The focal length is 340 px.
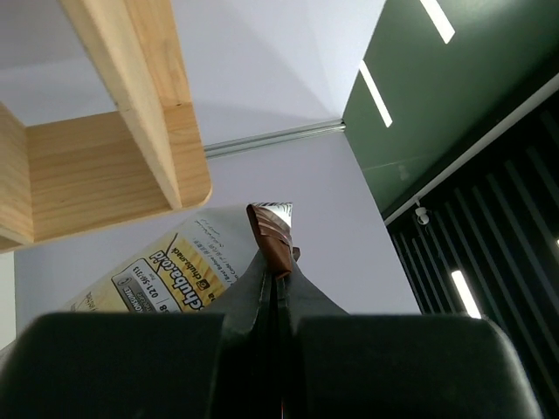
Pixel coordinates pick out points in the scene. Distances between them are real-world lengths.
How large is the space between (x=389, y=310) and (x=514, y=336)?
77.66 inches

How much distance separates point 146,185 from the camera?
535 mm

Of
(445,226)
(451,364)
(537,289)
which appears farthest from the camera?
(445,226)

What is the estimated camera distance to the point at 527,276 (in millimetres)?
2059

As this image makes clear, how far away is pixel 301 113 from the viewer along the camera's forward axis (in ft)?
3.329

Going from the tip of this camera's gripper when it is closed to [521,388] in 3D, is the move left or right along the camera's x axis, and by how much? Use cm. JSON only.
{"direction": "right", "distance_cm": 2.3}

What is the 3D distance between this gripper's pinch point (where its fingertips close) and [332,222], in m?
0.857

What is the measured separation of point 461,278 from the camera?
2.649m

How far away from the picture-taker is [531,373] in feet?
7.202

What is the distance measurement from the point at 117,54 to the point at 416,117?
1577 millimetres

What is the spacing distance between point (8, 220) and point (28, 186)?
0.292ft

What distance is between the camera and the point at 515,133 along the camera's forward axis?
1859 mm

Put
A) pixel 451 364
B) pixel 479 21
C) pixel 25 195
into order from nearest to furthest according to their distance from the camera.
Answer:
pixel 451 364
pixel 25 195
pixel 479 21

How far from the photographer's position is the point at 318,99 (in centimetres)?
98.1

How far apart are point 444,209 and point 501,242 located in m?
0.567

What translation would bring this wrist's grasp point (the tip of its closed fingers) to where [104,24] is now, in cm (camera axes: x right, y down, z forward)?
(-12.4, -15.3, 9.1)

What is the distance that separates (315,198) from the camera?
40.02 inches

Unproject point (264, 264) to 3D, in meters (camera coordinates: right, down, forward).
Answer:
(-0.006, 0.018, 0.121)

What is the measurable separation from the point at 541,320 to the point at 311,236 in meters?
1.905

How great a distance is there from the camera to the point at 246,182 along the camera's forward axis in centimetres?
101.2

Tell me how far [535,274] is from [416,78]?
4.948 feet

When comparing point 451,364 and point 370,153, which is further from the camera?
point 370,153

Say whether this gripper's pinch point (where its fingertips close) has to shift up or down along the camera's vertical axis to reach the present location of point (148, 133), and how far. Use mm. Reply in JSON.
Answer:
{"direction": "up", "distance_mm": 100}

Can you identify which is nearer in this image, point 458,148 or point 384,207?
point 458,148

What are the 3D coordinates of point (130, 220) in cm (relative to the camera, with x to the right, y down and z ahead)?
(-22.8, 1.2, 51.4)

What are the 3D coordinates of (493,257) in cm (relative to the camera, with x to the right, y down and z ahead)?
(144.3, 30.1, 229.4)

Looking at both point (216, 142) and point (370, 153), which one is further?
point (370, 153)
